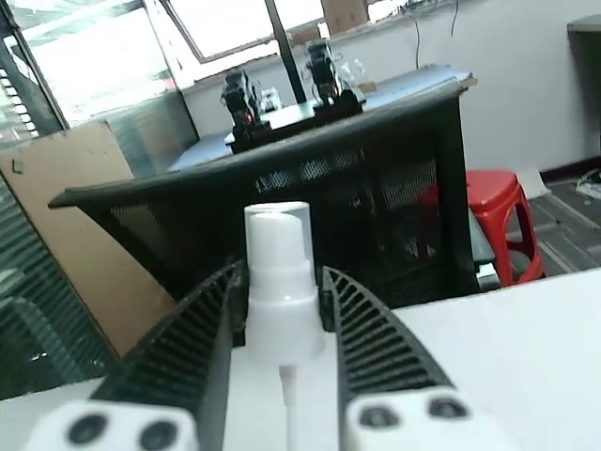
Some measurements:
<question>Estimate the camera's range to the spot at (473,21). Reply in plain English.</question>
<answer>Seen from the camera, the spot at (473,21) lies at a depth of 179.4 centimeters.</answer>
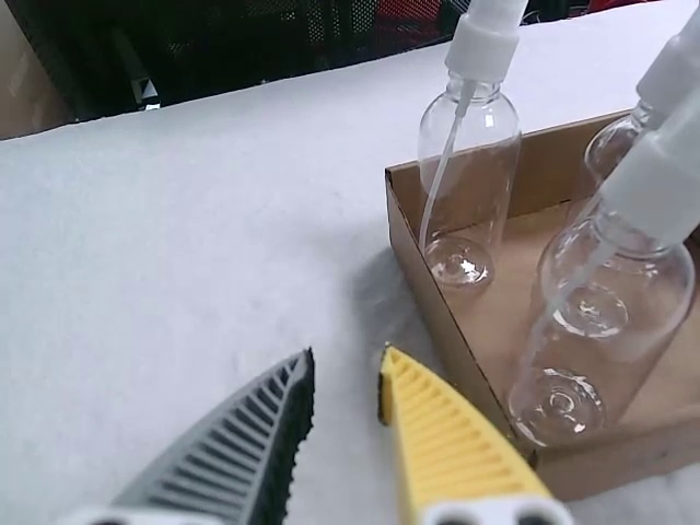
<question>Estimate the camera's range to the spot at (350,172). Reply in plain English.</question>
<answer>Seen from the camera, the spot at (350,172) lies at a depth of 33.7 centimeters.</answer>
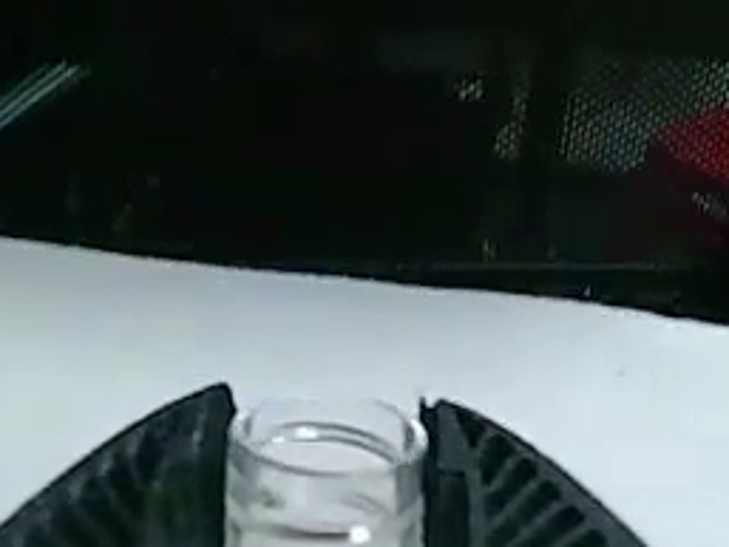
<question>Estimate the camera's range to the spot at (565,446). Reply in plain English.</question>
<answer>Seen from the camera, the spot at (565,446) lies at a depth of 31.5 centimeters.</answer>
